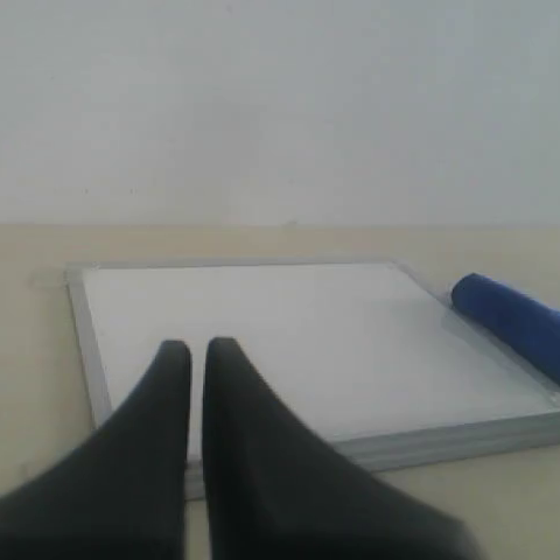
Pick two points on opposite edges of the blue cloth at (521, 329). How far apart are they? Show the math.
Actual span ≈ 5.1 cm
Opposite edges: (509, 347), (541, 303)
Span in the image = √((541 - 509)² + (347 - 303)²) = 54 px
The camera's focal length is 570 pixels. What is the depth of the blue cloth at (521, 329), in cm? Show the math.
Distance from the camera = focal length × actual span / span in the image = 570 × 5.1 / 54 = 53.8 cm
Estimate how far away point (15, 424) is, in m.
0.396
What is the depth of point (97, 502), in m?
0.063
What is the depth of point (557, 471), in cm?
42.0
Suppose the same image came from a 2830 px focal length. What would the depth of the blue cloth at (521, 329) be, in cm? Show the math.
Distance from the camera = focal length × actual span / span in the image = 2830 × 5.1 / 54 = 267.3 cm
